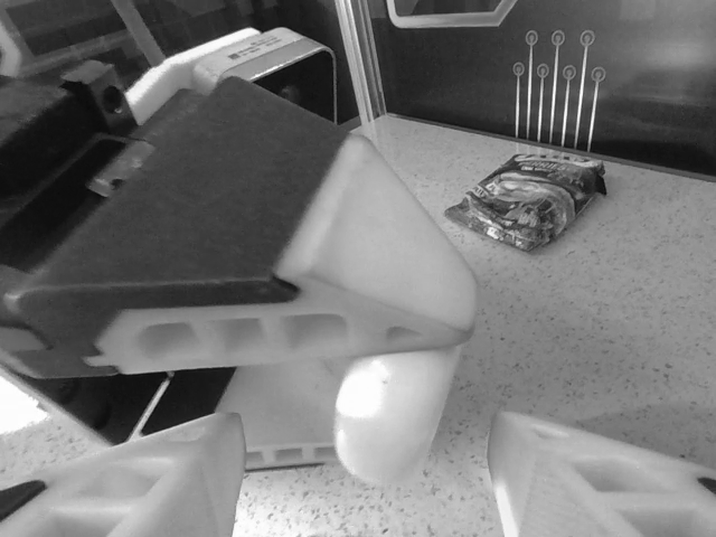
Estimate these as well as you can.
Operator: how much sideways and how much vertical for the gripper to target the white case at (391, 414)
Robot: 0.5 centimetres to the right and 1.4 centimetres up
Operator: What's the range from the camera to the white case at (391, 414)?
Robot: about 8.0 centimetres
